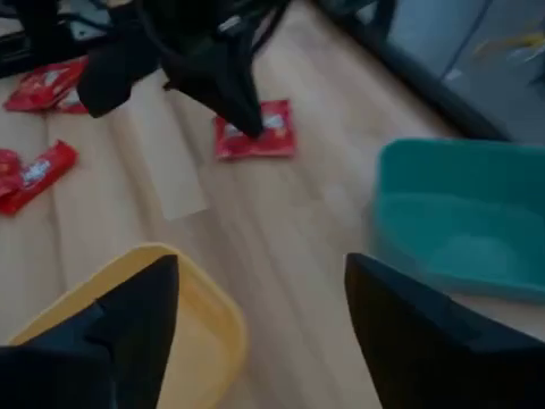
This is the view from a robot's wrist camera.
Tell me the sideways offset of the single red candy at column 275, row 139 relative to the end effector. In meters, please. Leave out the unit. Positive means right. 0.044
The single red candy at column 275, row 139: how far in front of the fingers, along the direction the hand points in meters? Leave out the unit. 0.271
